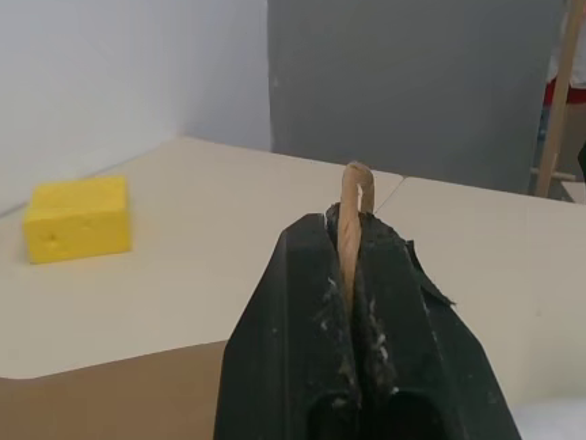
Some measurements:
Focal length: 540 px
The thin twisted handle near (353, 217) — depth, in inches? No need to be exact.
3
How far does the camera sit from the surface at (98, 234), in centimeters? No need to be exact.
56
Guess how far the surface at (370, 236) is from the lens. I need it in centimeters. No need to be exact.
8
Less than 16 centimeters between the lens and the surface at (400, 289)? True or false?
True
